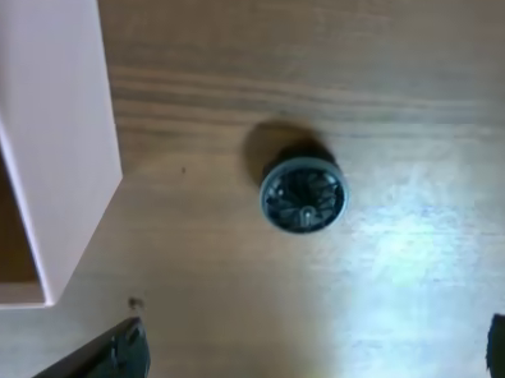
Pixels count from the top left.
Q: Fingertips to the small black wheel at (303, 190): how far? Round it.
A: 15 cm
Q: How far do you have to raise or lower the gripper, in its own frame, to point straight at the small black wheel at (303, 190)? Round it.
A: down by 3 cm
